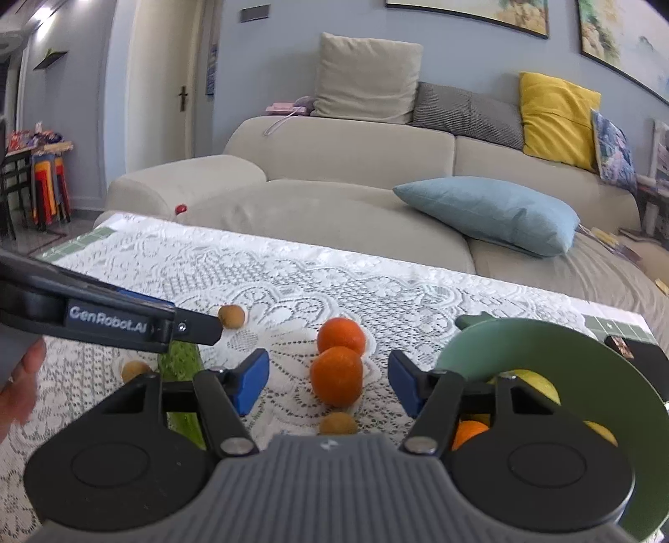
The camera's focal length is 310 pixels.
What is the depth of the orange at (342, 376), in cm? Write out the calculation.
Physical size: about 3.9 cm
Edge pixels: (310, 376), (362, 376)
Apparent size = 362 - 310 = 52 px
Depth = focal length * physical size / apparent size = 310 * 3.9 / 52 = 23.2 cm
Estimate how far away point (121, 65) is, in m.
1.510
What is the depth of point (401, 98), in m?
1.127
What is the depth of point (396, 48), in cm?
103.4
